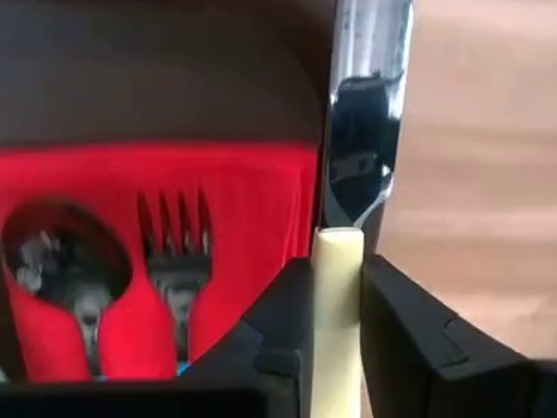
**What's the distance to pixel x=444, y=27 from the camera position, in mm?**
Around 181 millimeters

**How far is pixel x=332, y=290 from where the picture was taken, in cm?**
Around 9.8 centimeters

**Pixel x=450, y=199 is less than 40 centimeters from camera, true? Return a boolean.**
True

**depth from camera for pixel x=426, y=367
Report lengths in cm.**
Around 6.1 centimeters

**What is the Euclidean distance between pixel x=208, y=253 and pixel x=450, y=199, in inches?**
Around 4.3 inches

